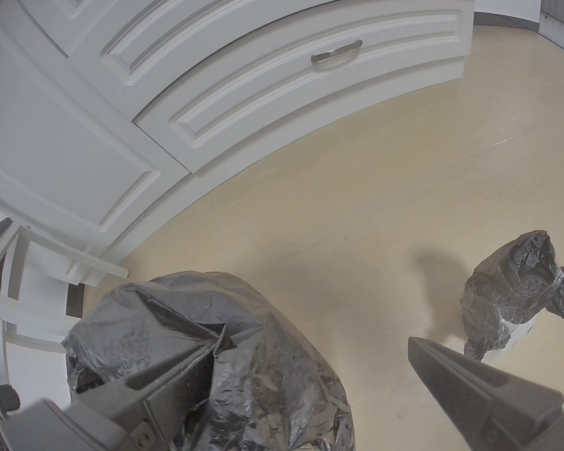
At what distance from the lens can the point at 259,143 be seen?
463 mm

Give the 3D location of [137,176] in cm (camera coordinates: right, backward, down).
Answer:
(-34.5, -41.9, -12.0)

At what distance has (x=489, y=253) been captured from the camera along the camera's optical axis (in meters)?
0.20

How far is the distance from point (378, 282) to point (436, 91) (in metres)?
0.53

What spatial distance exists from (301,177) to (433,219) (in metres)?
0.27

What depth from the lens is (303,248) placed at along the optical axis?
344 mm

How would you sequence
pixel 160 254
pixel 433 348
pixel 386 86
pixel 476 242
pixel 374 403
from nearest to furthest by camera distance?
pixel 433 348, pixel 374 403, pixel 476 242, pixel 386 86, pixel 160 254

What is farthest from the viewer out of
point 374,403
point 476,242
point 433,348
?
point 476,242

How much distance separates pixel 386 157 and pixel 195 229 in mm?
476

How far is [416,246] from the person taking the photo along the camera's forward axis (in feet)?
0.85

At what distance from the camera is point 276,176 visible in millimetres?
453

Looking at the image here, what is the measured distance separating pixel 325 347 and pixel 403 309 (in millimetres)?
128

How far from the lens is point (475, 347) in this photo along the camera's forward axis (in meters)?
0.12

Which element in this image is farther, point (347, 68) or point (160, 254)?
point (160, 254)

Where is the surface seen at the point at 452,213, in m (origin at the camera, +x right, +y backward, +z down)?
(0.274, -0.251, -0.025)

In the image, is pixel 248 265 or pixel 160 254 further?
pixel 160 254

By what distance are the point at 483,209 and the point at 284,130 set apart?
439mm

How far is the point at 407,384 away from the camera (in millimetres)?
182

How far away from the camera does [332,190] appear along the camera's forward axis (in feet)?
1.22

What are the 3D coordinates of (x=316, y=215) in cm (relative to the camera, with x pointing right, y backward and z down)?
(6.2, -36.2, -1.9)

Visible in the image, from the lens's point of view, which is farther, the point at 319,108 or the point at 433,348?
the point at 319,108

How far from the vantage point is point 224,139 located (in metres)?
0.42

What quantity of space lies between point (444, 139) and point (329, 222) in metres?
0.31
